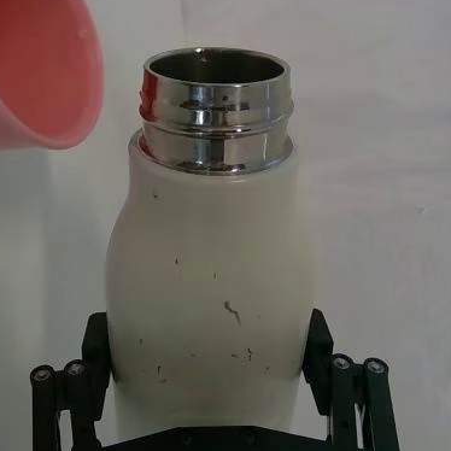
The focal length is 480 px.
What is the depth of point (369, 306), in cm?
45.9
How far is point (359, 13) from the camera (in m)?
0.46
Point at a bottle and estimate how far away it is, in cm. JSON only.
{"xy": [209, 264], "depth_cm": 12.5}
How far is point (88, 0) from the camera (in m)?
0.35
